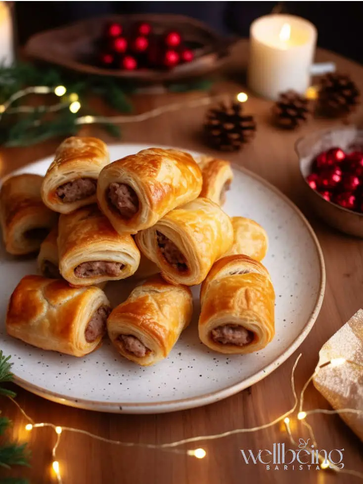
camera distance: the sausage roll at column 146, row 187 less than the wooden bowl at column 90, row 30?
yes
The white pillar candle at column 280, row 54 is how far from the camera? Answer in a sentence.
Its depth is about 84.1 centimetres.
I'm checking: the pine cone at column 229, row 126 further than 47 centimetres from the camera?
yes
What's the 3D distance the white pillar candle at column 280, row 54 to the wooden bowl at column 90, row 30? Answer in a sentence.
I'd say 21.4 centimetres.
